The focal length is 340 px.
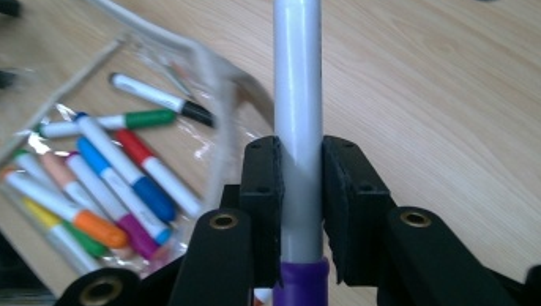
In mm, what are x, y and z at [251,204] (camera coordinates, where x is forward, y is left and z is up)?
(76, 4, -11)

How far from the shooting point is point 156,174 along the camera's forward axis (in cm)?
30.8

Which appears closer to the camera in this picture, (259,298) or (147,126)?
(259,298)

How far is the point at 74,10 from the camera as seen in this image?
0.395 metres

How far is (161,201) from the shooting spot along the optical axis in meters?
0.301

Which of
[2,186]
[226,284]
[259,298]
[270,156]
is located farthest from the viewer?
[2,186]

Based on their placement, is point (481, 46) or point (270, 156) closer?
point (270, 156)

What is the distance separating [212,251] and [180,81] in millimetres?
316

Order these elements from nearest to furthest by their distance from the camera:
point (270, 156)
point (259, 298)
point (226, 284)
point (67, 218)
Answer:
1. point (226, 284)
2. point (270, 156)
3. point (259, 298)
4. point (67, 218)

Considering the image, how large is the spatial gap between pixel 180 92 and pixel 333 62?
0.525 ft

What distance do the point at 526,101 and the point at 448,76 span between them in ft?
0.241

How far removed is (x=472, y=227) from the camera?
293 millimetres

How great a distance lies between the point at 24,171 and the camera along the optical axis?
326mm

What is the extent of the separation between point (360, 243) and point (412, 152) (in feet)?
0.864

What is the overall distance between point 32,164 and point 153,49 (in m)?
0.165

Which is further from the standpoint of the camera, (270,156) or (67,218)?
(67,218)

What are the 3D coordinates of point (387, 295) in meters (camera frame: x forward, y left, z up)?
(0.075, -0.025, -0.031)

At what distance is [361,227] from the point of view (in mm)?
77

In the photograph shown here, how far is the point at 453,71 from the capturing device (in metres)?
0.338

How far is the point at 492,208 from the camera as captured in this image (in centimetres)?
29.6

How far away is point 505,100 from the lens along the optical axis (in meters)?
0.325

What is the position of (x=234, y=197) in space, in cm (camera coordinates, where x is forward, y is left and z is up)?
(9.1, 1.0, -1.2)

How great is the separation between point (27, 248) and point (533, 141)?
1.549 ft
